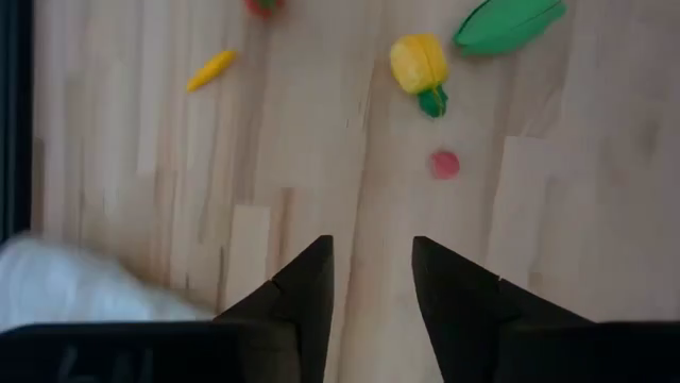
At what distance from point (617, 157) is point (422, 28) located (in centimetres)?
23.1

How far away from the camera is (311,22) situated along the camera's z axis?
1.155 feet

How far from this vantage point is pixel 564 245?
34.8cm

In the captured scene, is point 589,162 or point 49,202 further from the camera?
point 49,202

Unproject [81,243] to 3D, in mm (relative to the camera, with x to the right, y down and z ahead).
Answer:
(-309, 57, 403)

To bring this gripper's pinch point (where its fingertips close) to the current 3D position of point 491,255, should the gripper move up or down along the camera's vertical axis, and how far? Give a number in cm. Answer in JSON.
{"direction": "down", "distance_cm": 4.4}

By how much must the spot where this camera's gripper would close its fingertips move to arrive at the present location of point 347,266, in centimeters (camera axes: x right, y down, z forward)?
(-0.4, 5.8, 26.3)

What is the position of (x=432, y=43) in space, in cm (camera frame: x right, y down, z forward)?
(8.1, -13.5, 30.6)

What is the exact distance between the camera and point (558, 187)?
34.2 cm

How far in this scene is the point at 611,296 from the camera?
13.72 inches

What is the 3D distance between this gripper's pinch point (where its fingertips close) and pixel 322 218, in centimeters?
26.3

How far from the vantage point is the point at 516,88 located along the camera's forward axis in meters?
0.336

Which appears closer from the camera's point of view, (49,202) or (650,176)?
(650,176)

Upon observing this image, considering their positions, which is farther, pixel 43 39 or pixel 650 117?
pixel 43 39

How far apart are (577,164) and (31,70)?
599 millimetres

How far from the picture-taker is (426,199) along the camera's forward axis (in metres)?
0.357

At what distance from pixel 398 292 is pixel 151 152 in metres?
0.314

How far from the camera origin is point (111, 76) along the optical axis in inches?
14.96

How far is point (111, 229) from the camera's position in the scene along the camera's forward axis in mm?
397

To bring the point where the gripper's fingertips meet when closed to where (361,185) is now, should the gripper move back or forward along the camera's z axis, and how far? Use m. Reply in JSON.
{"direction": "forward", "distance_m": 0.253}

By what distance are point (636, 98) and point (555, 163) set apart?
0.309 ft

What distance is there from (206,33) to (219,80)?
51 millimetres

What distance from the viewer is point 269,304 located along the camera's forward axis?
63mm

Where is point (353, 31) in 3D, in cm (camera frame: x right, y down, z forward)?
(1.1, -16.6, 34.8)

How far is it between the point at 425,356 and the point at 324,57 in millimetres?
337
